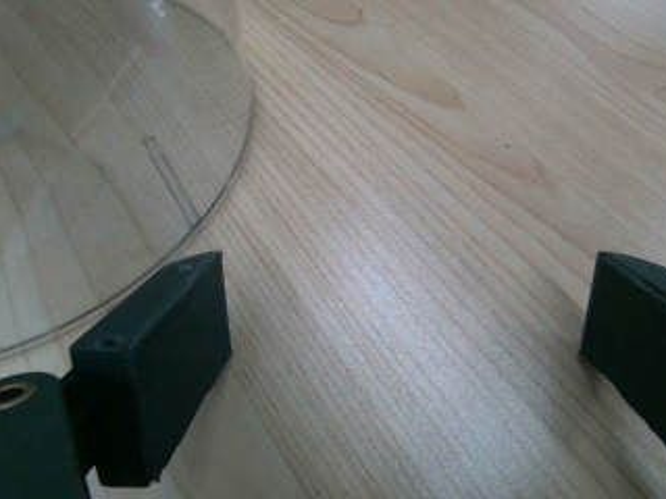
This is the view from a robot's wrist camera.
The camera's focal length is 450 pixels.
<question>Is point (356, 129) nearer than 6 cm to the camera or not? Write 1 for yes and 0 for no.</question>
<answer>0</answer>
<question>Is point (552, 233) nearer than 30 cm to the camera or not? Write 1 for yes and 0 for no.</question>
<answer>1</answer>
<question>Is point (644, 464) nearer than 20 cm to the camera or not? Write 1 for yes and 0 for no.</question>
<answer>1</answer>
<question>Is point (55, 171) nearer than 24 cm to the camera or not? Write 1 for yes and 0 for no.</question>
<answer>1</answer>
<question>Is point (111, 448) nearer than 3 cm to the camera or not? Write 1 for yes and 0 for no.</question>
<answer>0</answer>
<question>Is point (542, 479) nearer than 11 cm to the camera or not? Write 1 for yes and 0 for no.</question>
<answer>1</answer>
